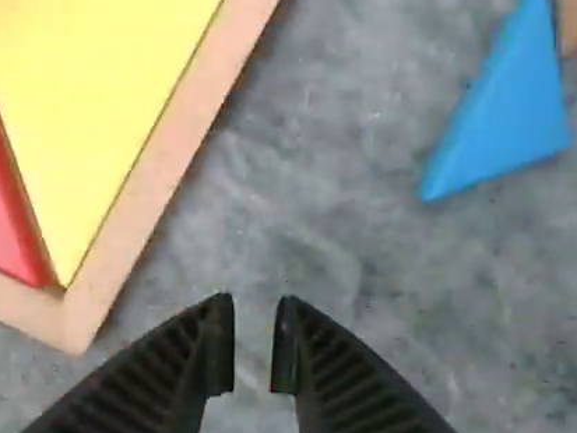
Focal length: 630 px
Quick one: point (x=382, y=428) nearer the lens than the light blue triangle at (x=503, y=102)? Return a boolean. True
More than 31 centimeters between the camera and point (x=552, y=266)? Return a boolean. False
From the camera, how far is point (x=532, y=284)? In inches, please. 5.9 inches.
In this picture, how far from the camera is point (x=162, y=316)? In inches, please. 5.7 inches.
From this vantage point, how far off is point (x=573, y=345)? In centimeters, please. 15.4 centimeters.
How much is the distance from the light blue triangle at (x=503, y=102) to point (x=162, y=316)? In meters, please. 0.088 meters.
